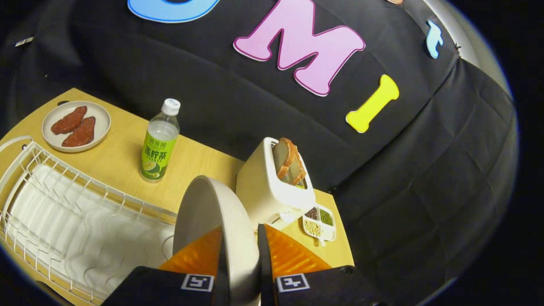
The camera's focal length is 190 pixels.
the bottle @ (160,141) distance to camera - 271 millimeters
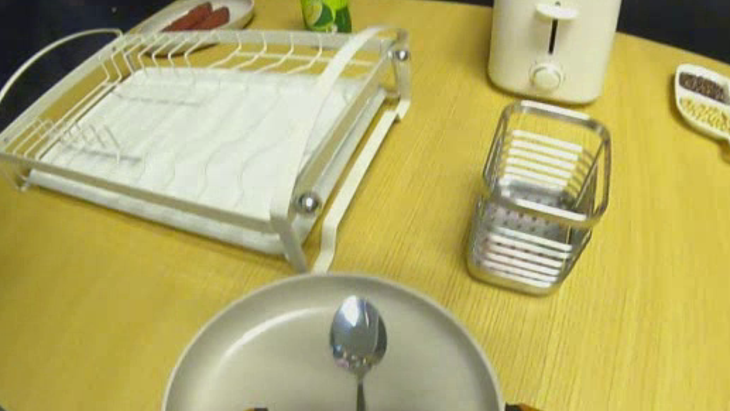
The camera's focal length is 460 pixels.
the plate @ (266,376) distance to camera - 263 millimeters
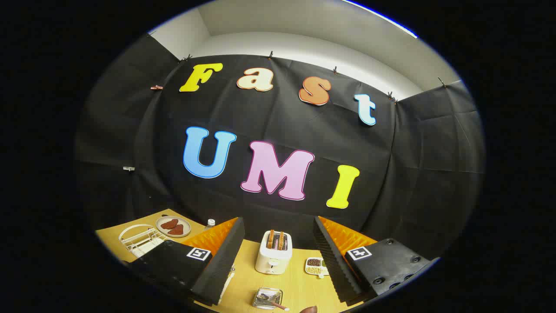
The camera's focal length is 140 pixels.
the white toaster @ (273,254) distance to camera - 387 millimeters
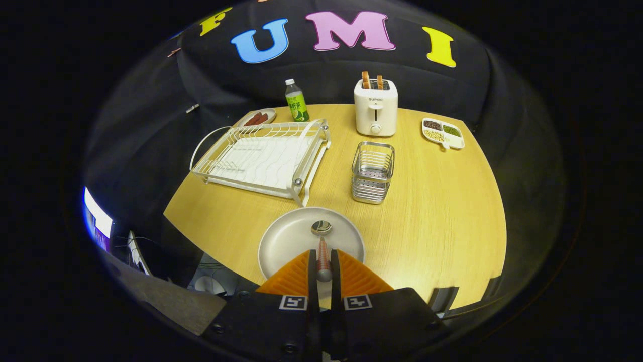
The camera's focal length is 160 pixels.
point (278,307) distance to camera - 57 millimeters
